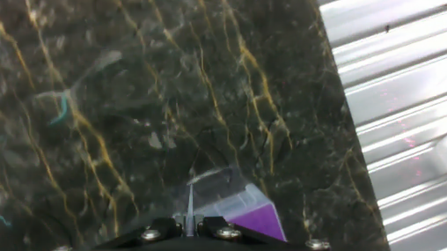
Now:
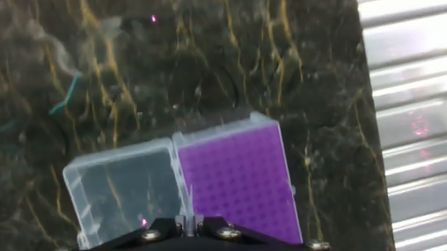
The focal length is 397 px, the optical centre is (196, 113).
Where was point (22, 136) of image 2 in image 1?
[26, 238]
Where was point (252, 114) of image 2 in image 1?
[248, 186]
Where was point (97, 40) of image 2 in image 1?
[89, 138]
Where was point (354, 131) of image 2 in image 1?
[348, 189]
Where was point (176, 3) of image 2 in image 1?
[162, 93]
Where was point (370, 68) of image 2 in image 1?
[357, 126]
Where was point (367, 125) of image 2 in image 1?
[360, 181]
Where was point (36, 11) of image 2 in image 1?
[28, 121]
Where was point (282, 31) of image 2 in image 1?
[267, 104]
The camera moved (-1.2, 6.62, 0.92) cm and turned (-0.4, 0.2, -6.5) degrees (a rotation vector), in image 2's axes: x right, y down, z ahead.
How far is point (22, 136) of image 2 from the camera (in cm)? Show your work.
In image 1: (26, 238)
Lens distortion: small
Without the rotation = (26, 238) rotated by (0.4, -0.2, 6.5) degrees = (12, 215)
Shift in y = 215 − 136 = 79 px
Pixels from centre = 215 − 113 = 102 px
Depth = (focal length × move down − pixels from centre × move ahead) ÷ shift = (397 × 6.62 − 102 × 0.92) ÷ 79 = (2628.14 − 93.84) ÷ 79 = 2534.3 ÷ 79 = 32.1 cm
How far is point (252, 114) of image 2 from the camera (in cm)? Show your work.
In image 1: (248, 186)
Lens distortion: small
Without the rotation = (248, 186) rotated by (0.4, -0.2, 6.5) degrees = (238, 188)
Shift in y = 188 − 114 = 74 px
Pixels from centre = 188 − 113 = 75 px
Depth = (focal length × move down − pixels from centre × move ahead) ÷ shift = (397 × 6.62 − 75 × 0.92) ÷ 74 = (2628.14 − 69) ÷ 74 = 2559.14 ÷ 74 = 34.6 cm
